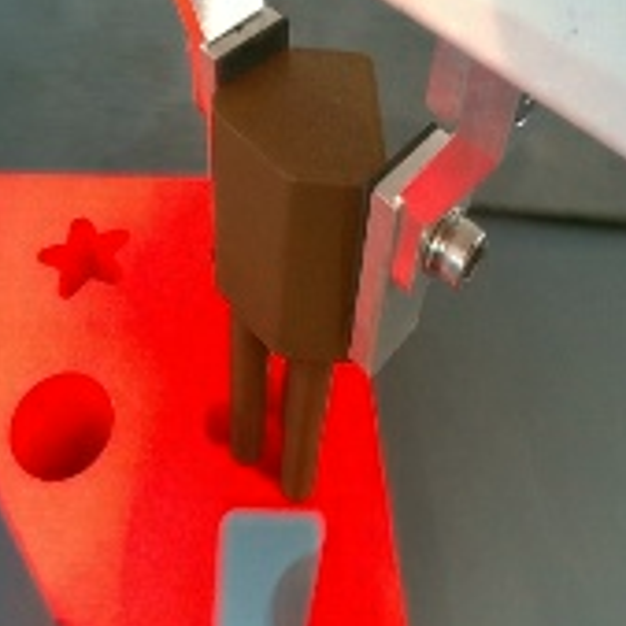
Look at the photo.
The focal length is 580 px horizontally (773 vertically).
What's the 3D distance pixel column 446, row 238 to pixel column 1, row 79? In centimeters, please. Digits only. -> 31.0
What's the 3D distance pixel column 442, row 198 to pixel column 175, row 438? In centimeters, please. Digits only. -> 12.5
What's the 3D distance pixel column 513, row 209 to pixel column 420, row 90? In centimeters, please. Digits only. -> 7.7
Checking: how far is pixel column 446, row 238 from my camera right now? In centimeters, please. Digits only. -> 10.7
